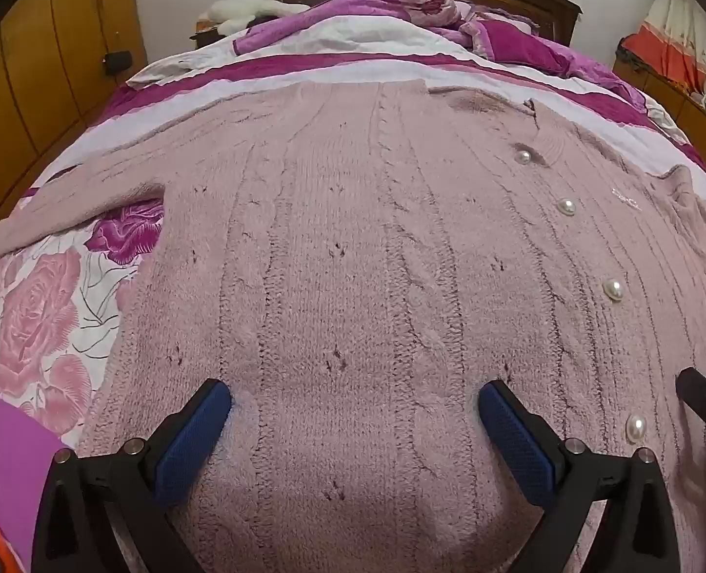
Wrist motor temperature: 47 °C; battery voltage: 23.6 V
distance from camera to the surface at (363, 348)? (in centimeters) 10.2
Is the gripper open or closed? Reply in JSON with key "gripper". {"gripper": "open"}
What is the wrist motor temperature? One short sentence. The wrist motor temperature is 47 °C.
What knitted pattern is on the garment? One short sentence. It has vertical cable-knit braids with small openwork holes between them.
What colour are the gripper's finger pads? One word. Blue
